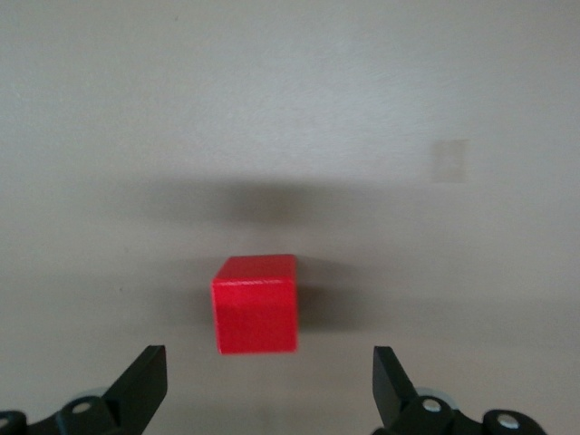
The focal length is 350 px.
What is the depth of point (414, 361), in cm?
26.4
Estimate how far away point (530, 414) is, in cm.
27.1
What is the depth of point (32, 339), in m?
0.263
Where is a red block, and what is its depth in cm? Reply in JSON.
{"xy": [256, 304], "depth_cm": 20.0}
